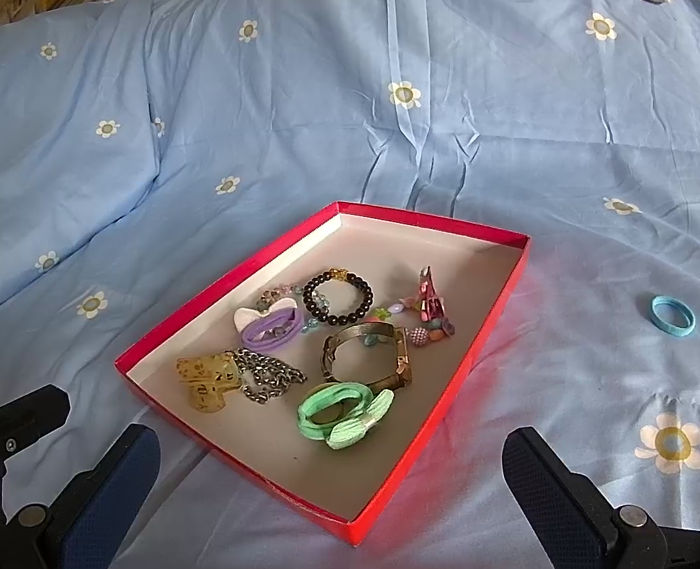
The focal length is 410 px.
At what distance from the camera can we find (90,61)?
0.691 metres

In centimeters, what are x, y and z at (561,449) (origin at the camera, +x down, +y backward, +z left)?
(8.3, -18.1, -11.1)

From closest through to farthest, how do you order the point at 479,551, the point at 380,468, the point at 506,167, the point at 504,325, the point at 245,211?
the point at 479,551 < the point at 380,468 < the point at 504,325 < the point at 506,167 < the point at 245,211

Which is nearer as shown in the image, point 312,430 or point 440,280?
point 312,430

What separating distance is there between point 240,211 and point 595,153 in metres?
0.488

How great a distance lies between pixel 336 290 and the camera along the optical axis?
0.344 meters

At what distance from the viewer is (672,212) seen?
0.349 metres

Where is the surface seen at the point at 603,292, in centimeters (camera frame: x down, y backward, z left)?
(0.3, -28.4, -20.3)

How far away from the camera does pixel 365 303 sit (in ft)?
1.041

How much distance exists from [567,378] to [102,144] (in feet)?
2.843

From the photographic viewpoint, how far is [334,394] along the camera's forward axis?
0.734 feet

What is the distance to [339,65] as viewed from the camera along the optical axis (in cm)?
56.0

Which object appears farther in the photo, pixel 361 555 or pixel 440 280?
pixel 440 280

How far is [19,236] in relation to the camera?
0.525 metres

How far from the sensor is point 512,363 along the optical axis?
245 millimetres

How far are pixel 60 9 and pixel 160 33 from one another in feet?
1.119

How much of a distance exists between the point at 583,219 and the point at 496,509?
1.036 feet

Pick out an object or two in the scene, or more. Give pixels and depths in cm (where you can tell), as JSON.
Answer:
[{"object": "green hair tie", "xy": [343, 411]}, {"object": "red tray", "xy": [493, 317], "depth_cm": 26.5}, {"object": "blue ring-shaped band", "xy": [672, 314]}]
